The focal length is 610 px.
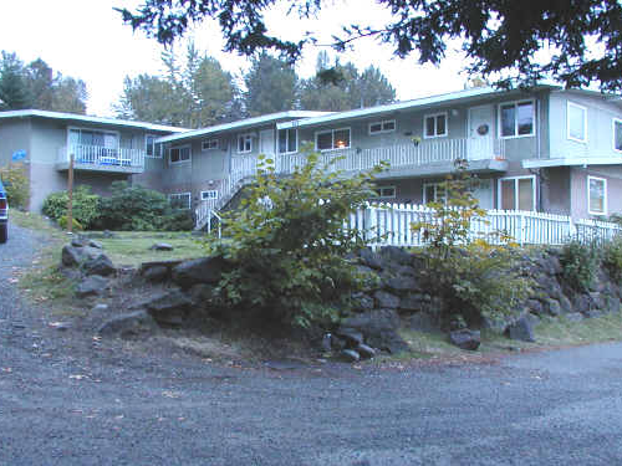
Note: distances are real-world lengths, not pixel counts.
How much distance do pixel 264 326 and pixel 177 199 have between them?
2191 centimetres

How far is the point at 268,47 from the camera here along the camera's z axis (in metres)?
6.41

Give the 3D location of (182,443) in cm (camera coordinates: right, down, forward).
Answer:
(-92, 151, 441)

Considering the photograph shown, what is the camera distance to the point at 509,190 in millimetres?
20807

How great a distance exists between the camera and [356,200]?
781 cm

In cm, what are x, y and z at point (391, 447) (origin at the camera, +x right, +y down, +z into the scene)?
(60, 162, 457)

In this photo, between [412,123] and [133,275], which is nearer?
[133,275]

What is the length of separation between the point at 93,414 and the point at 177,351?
2427mm

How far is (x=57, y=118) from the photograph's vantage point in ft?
93.0

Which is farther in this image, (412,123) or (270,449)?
(412,123)

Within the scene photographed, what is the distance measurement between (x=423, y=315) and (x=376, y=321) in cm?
169

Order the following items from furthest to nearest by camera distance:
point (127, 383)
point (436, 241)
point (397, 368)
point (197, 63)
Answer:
point (197, 63) > point (436, 241) > point (397, 368) > point (127, 383)

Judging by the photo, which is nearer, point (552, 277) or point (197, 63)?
point (552, 277)

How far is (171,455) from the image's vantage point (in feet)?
13.6

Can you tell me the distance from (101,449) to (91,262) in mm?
5283

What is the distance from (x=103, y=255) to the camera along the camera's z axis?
9.16 meters

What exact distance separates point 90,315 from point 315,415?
12.4 feet

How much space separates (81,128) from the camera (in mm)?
29624

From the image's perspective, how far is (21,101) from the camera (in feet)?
156

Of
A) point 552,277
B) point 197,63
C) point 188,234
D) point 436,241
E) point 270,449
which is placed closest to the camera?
point 270,449

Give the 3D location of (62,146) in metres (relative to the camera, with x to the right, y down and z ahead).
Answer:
(-11.69, -4.11, 29.06)

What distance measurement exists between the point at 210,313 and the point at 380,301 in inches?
117

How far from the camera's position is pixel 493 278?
10.3 m
